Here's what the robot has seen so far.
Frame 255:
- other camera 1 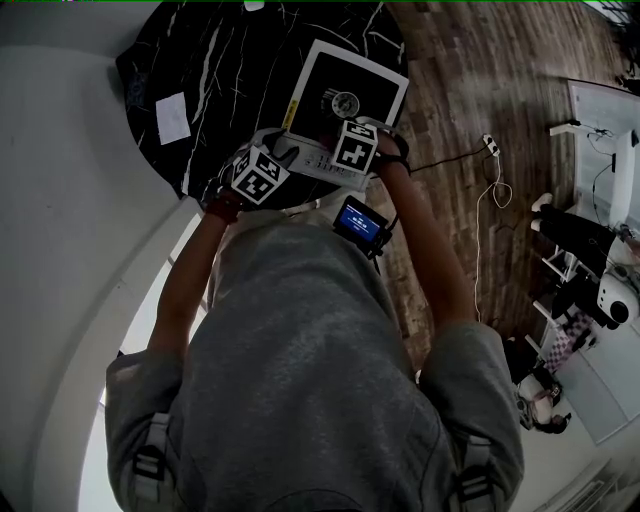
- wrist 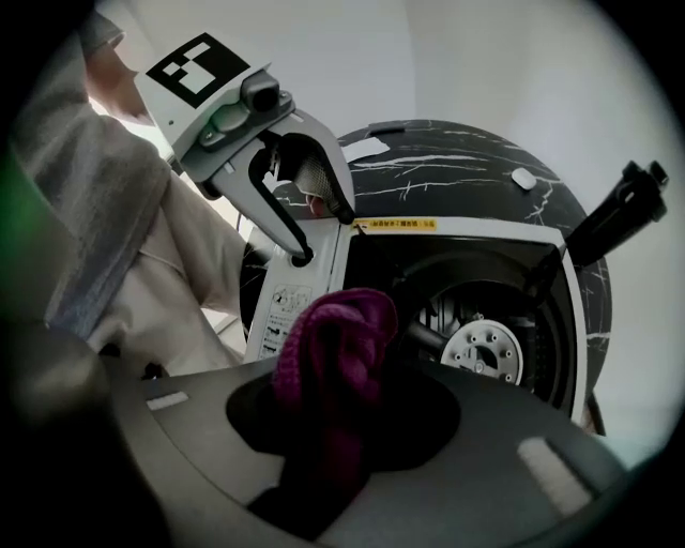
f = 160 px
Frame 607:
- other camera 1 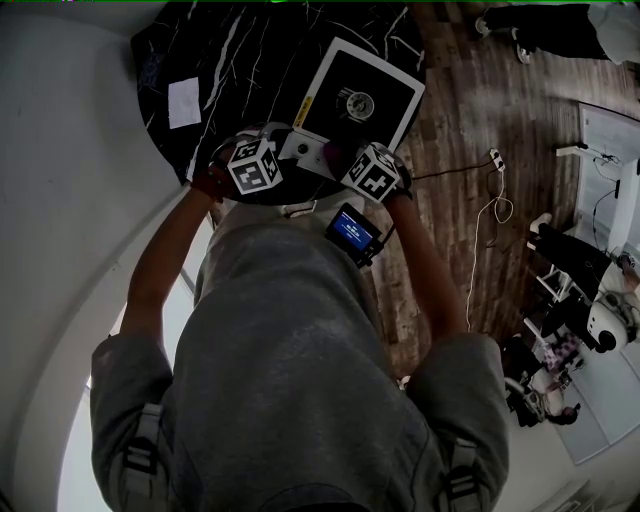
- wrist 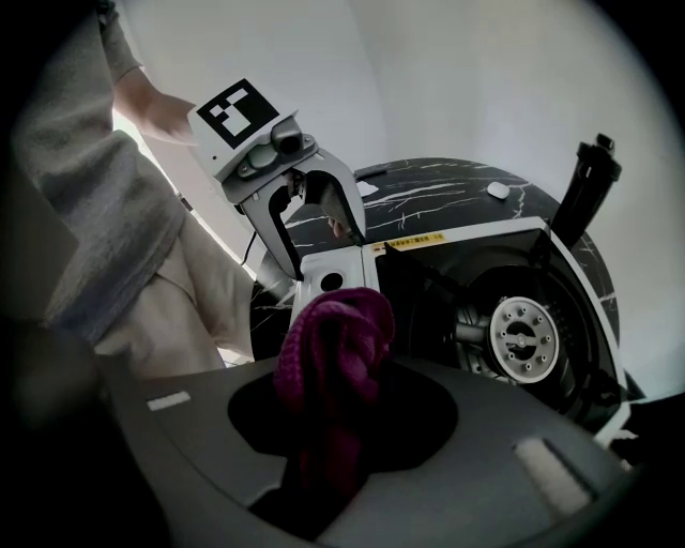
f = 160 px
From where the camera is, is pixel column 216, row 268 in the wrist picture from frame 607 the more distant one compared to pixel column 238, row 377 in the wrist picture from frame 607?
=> yes
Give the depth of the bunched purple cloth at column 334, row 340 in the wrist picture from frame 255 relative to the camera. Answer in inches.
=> 3.2 inches
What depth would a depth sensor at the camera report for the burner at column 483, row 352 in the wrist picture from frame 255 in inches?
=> 3.5 inches
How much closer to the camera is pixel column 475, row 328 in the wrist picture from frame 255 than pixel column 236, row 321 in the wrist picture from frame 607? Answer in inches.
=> 5.5 inches
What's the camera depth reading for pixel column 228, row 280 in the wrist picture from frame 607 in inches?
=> 9.1 inches
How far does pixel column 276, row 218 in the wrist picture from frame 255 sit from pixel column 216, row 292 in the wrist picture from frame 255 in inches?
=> 8.9 inches
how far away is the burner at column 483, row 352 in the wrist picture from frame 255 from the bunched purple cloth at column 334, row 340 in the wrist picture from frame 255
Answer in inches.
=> 4.2 inches
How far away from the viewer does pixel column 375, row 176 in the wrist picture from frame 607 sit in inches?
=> 18.2 inches
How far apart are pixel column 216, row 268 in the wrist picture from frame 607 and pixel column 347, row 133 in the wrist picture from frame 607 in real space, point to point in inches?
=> 34.0 inches
